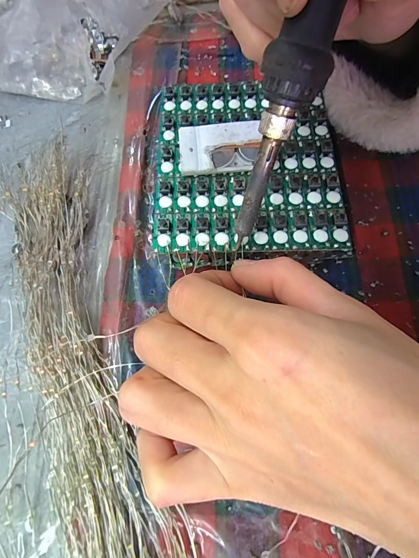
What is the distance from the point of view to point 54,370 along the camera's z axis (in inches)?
5.90

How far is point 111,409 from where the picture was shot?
154 millimetres

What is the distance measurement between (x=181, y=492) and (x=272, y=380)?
0.172 feet

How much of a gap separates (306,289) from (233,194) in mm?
70

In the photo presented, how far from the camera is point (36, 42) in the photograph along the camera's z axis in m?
0.222

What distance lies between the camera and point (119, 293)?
17.6 cm

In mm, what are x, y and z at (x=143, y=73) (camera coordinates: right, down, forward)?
(-50, -157, 240)

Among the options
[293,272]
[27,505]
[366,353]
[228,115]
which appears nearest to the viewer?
[366,353]

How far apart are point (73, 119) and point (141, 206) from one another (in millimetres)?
99

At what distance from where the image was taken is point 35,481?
0.153 meters

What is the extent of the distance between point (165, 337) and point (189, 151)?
10.0cm

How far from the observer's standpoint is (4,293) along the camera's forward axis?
0.185 meters

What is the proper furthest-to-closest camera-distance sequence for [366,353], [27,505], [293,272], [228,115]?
[228,115]
[27,505]
[293,272]
[366,353]

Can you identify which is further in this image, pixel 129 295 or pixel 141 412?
pixel 129 295

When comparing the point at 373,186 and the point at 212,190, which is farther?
the point at 373,186

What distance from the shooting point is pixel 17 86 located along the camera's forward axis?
238 millimetres

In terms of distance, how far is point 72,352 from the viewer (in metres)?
0.156

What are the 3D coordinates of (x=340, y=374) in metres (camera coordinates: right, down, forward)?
(0.034, 0.025, 0.087)

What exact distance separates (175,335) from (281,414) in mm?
44

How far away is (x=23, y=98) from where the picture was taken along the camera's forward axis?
239mm

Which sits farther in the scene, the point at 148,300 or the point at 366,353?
the point at 148,300

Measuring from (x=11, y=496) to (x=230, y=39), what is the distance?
0.324m

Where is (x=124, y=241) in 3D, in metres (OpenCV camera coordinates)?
(-0.049, -0.022, 0.187)
